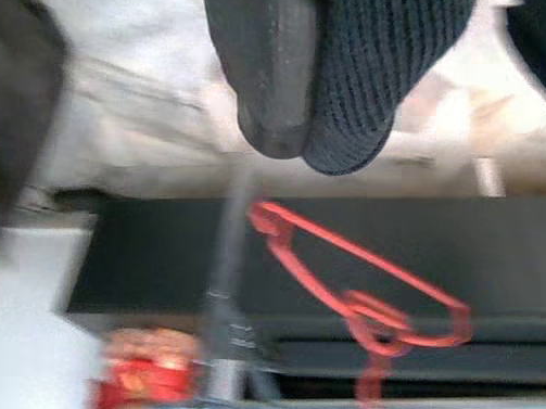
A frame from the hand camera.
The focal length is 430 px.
Question: What's the distance to the point at (187, 352) from the camera position? Roughly is fine.
Answer: About 1135 mm from the camera.

Question: What's the range from the camera to the point at (466, 110)? Roughly is fine.
Answer: Depth: 1166 mm.

Question: the depth at the point at (143, 380)? Roughly is fine.
Answer: Somewhere near 1131 mm.

Question: Depth estimate for the point at (249, 17), please. Roughly is fine.
Answer: Depth: 94 mm.

Question: Is the point at (134, 366) farther from the camera than the point at (443, 2), or is it the other way around?
Answer: The more distant is the point at (134, 366).

